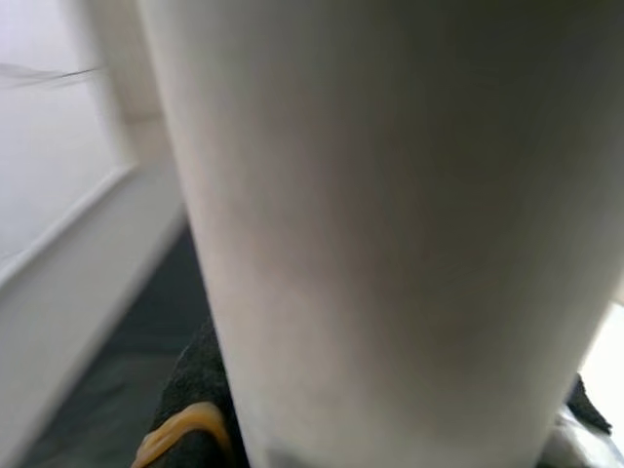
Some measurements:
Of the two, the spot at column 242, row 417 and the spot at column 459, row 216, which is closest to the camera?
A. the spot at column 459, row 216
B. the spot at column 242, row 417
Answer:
A.
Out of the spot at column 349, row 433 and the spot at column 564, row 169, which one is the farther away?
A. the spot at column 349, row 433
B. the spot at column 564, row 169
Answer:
A.
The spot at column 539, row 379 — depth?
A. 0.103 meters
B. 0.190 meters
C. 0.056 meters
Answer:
C.
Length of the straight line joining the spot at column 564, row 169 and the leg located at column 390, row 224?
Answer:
0.019 meters
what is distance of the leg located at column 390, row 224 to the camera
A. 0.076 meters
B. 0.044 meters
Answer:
B.
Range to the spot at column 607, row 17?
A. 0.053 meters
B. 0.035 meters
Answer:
B.
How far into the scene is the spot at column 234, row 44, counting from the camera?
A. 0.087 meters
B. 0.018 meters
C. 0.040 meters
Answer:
C.
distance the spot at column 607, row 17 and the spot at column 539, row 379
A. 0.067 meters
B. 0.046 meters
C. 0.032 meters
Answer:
B.
